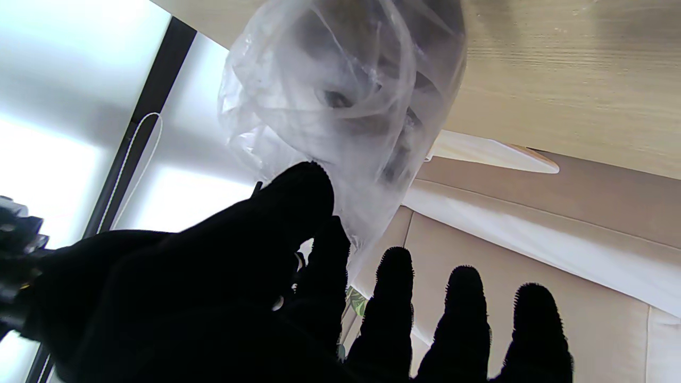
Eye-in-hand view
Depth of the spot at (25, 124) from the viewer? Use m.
0.632 m

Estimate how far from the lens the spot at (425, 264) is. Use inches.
23.6 in

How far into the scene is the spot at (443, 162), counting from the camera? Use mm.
594 mm

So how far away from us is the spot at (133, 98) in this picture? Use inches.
29.5 in

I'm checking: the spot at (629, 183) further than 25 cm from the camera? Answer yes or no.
yes

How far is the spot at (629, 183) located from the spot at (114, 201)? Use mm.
1168 mm

